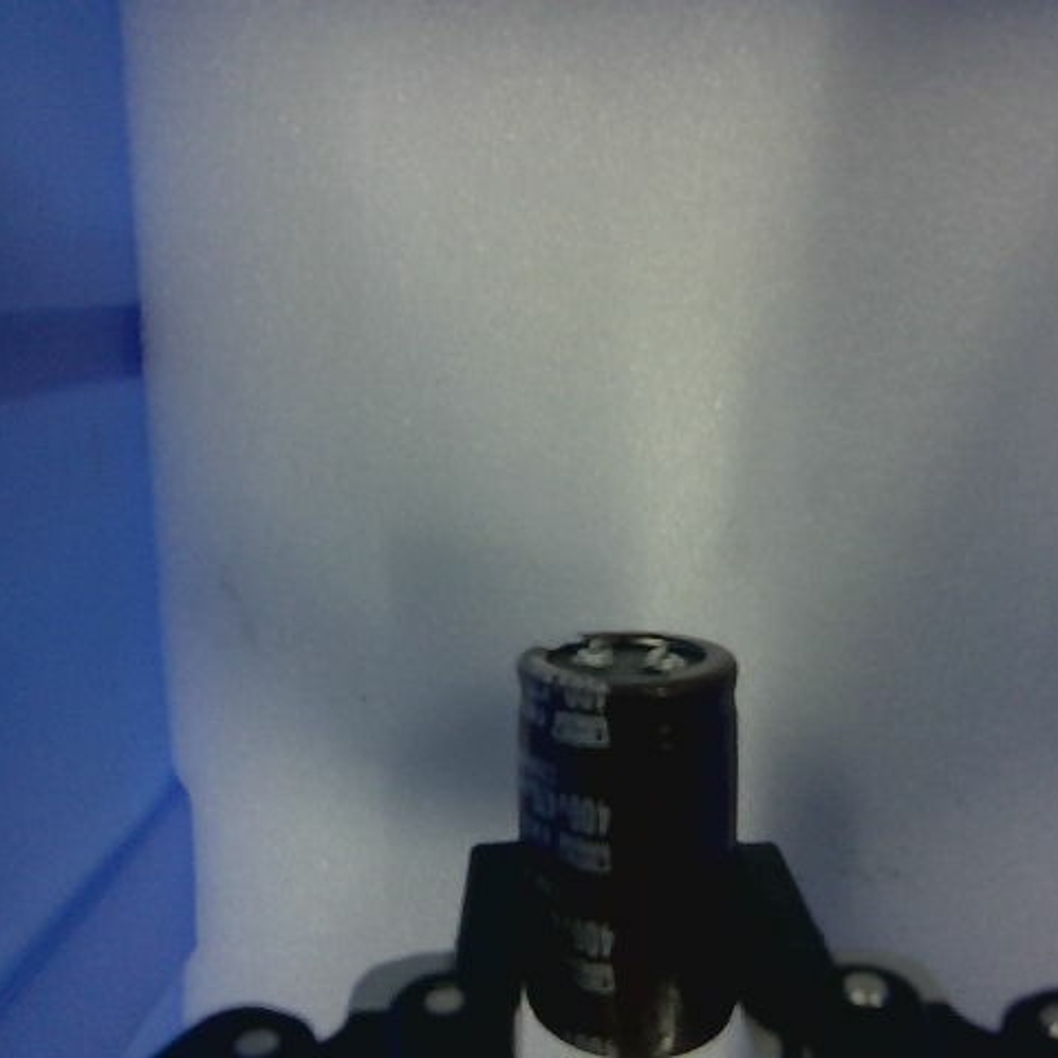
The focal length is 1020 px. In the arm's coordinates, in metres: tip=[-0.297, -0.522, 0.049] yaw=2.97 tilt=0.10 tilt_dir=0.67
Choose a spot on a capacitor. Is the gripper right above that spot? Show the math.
Capacitor: at (627, 726)
Spot straight below the gripper: (624, 905)
Gap right in the picture ≈ 0.000 m
Gap up in the picture ≈ 0.040 m
Picture right, in the arm's axes = (cos(yaw), sin(yaw)) = (cos(2.97), sin(2.97)) = (-0.985, 0.171)
Picture up, in the arm's axes = (-sin(yaw), cos(yaw)) = (-0.171, -0.985)
Move = gap right × picture right + gap up × picture up = 0.000 × (-0.985, 0.171) + 0.040 × (-0.171, -0.985) = (-0.007, -0.039) m
Target = tip + move = (-0.297, -0.522) + (-0.007, -0.039) = (-0.304, -0.561) m
Length of the move = √((-0.007)² + (-0.039)²) = 0.040 m
Lined up (within 0.02 m)? 0.040 ≥ 0.02, so no
